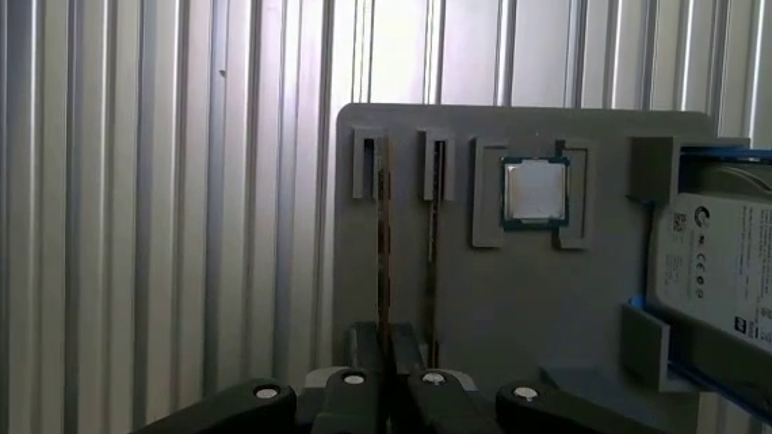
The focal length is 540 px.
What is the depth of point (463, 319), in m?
0.293
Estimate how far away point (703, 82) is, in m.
0.294
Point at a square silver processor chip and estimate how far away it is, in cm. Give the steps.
Position in the image: (534, 194)
Edges: (534, 159), (534, 224)
Size in the image = 224 - 159 = 65 px
Real size ≈ 3.4 cm
Distance from the camera = focal length * real size / size in the image = 540 * 3.4 / 65 = 28.2 cm
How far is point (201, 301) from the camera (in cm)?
29.9
